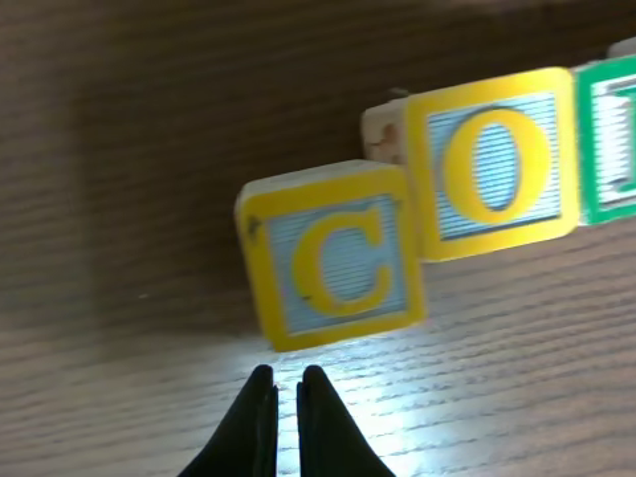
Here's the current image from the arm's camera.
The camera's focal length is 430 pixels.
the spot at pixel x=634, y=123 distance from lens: 3.1 inches
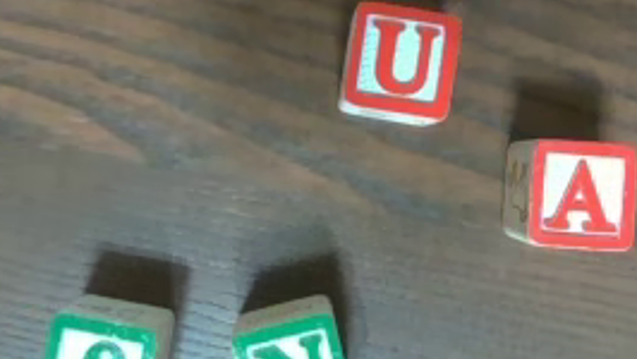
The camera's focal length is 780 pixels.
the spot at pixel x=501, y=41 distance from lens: 9.9 inches
